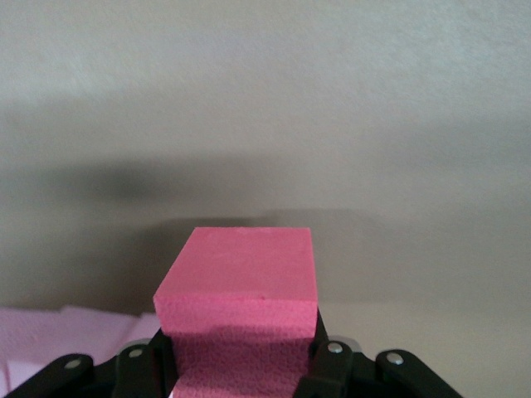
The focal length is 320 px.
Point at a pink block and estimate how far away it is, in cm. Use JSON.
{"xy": [236, 294], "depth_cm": 11.3}
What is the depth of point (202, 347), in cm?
12.1
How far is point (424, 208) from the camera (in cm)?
22.3
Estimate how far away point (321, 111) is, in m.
0.209
